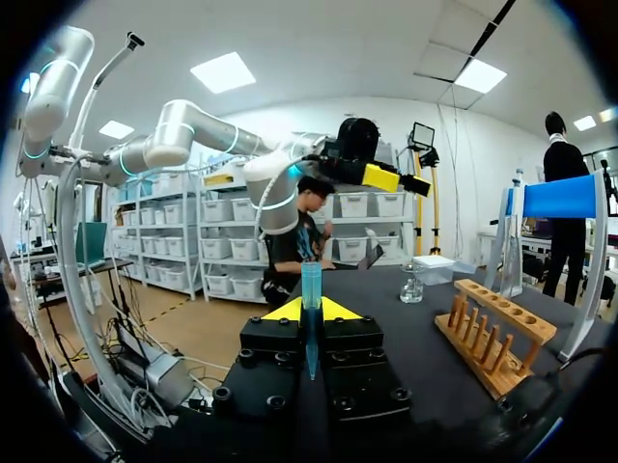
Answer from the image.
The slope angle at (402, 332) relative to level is 0 degrees.
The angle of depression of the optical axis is 3 degrees.
